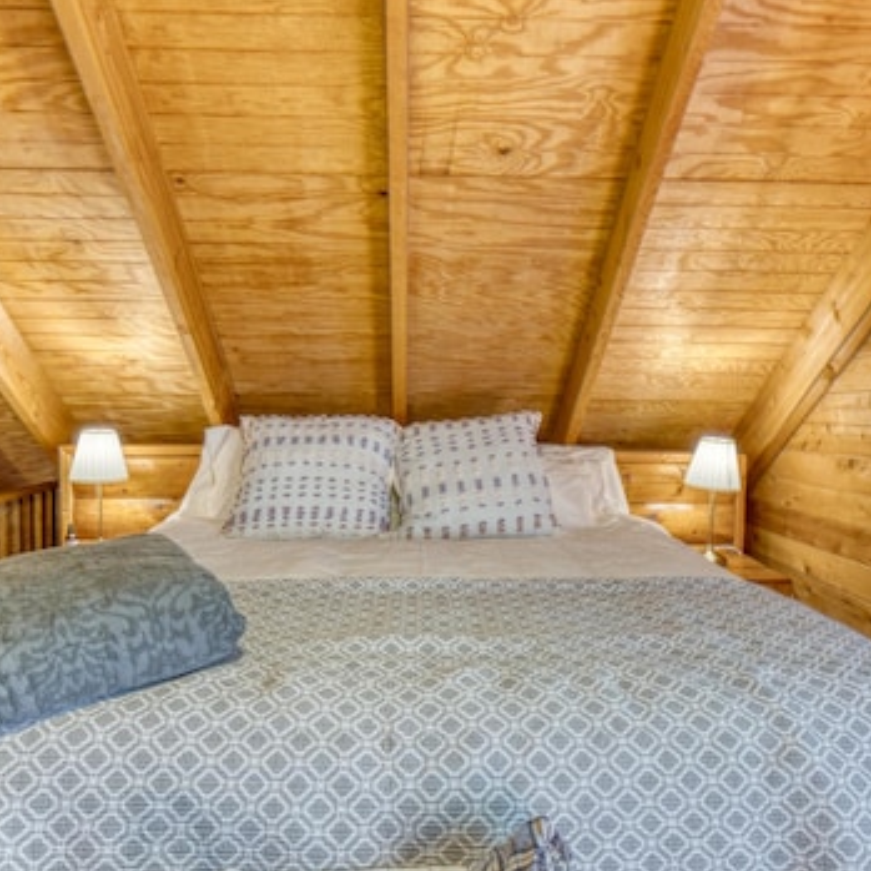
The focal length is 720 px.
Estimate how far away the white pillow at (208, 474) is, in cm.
261.3
